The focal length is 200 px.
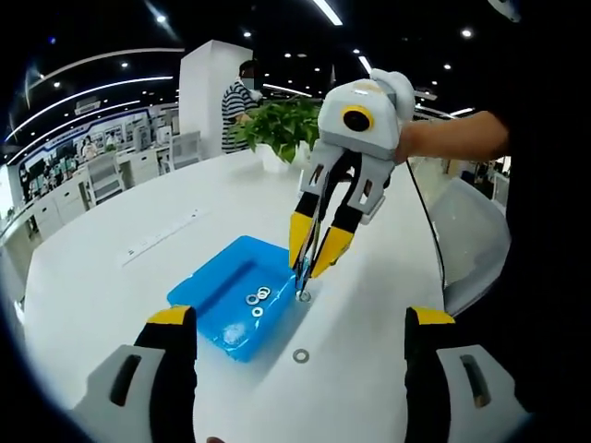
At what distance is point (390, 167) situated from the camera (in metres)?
0.168

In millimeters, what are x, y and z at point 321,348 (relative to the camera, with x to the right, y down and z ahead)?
(27, 154, 201)

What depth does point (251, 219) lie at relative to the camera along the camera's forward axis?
464 millimetres

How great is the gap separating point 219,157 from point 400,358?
1.303 m

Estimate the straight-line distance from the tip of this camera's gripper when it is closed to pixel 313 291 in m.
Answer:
0.177

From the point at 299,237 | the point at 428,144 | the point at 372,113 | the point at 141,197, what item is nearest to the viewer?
the point at 372,113

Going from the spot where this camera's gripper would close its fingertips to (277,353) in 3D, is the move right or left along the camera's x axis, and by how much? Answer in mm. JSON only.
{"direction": "left", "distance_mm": 30}

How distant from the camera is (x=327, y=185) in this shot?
18.0 cm

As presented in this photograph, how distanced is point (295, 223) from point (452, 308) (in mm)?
295

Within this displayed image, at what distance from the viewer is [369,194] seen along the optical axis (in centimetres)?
16.6

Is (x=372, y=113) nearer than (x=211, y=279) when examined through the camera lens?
Yes

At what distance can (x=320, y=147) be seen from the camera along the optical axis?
18.8cm

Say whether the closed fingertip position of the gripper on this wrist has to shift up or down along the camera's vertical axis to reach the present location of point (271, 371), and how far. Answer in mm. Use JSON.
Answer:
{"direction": "down", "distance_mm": 109}

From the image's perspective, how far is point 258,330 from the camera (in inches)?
7.11

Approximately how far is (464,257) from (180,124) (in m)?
4.105

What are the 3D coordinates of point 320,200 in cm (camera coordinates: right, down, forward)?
(1.9, -1.9, 17.4)

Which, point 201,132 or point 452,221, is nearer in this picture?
point 452,221

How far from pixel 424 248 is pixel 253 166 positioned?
2.680 ft

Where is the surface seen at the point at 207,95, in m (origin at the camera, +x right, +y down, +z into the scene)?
(-1.473, -2.029, 2.380)

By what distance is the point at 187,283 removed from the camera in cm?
21.6

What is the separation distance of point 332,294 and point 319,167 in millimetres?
191

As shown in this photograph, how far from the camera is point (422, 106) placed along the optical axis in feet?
13.301

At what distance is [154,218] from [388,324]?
604 millimetres

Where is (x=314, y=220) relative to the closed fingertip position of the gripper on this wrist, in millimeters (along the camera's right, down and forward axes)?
(9, -60, 52)

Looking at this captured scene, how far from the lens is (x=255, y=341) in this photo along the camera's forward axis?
0.181 metres

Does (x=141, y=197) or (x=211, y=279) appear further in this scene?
(x=141, y=197)

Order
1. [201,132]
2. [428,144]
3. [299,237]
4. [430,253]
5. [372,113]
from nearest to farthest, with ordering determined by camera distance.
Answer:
[372,113] < [299,237] < [428,144] < [430,253] < [201,132]
